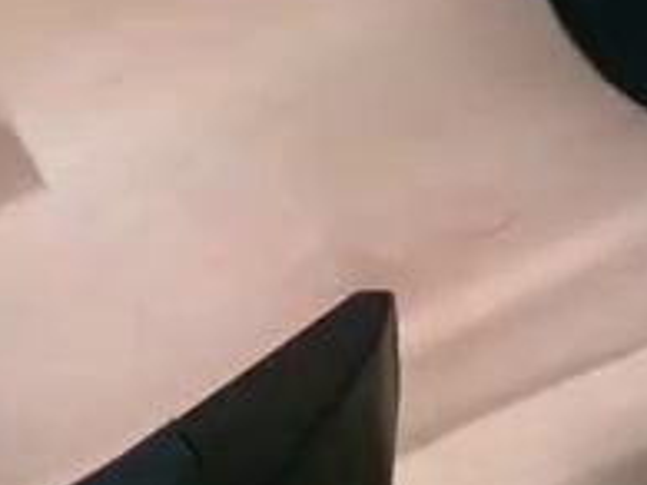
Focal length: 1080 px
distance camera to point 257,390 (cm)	8.2
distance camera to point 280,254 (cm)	17.9
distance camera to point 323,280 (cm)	18.0
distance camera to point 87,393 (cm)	18.9
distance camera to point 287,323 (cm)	18.3
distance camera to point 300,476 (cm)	7.3
